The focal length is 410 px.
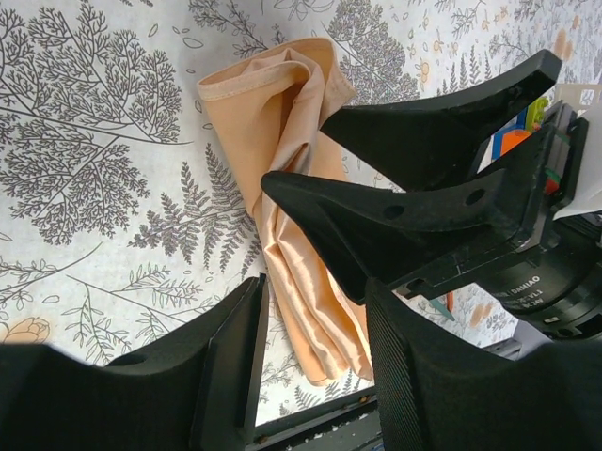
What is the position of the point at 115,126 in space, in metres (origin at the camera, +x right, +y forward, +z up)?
(-0.090, 0.200, 0.048)

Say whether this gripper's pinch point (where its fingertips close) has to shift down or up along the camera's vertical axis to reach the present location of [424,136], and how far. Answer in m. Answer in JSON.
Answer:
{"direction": "up", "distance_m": 0.066}

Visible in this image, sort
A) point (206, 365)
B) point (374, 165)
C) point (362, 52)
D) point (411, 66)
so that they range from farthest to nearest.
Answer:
1. point (411, 66)
2. point (362, 52)
3. point (374, 165)
4. point (206, 365)

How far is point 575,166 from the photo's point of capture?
0.461 ft

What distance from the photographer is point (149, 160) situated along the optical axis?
0.706 ft

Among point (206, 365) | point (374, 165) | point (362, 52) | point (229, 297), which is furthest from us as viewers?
point (362, 52)

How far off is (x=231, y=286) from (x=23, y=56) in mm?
166

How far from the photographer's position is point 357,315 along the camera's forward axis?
0.985 feet

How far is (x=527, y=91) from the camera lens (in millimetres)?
167

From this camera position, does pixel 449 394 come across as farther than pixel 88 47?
No

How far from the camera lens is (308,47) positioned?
221mm

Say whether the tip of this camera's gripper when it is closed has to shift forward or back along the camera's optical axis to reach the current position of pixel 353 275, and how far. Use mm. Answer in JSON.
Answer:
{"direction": "forward", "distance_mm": 51}

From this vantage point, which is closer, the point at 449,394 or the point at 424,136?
the point at 449,394

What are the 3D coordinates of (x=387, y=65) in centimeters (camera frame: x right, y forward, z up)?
(6.8, 31.7, 12.7)

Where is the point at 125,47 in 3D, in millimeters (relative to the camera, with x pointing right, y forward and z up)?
(-82, 193, 84)

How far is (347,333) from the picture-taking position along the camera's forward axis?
0.989ft

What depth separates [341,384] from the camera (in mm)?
401

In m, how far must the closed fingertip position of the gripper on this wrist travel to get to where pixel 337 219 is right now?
0.045

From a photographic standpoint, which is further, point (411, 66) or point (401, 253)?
point (411, 66)

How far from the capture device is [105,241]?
0.693ft

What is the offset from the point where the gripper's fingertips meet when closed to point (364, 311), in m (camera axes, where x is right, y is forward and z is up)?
(0.043, 0.152, -0.044)

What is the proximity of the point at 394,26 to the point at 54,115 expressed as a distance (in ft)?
0.808

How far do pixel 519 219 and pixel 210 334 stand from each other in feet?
0.321

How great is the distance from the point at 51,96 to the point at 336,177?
0.544 feet

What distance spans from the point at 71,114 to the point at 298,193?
10.8 centimetres

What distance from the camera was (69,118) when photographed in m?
0.186

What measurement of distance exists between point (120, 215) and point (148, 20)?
0.318ft
